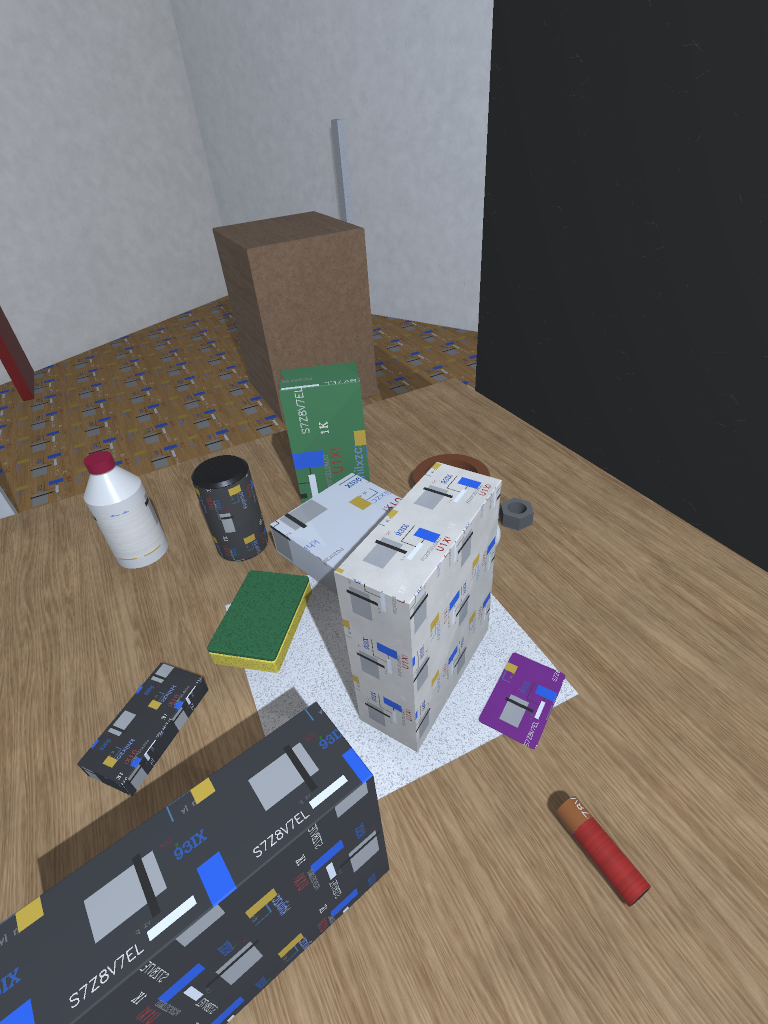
the battery seen at (x=603, y=851) z-depth (inches) = 14.8
point (x=243, y=980) z-depth (inches) = 12.4
point (x=52, y=877) z-depth (inches) = 15.9
point (x=345, y=424) z-depth (inches) = 26.7
the box seen at (x=144, y=728) z-depth (inches) = 18.5
point (x=457, y=531) z-depth (inches) = 15.2
camera-to-can seen at (x=230, y=507) distance (inches) = 23.9
estimated depth of point (x=288, y=424) (inches) = 26.3
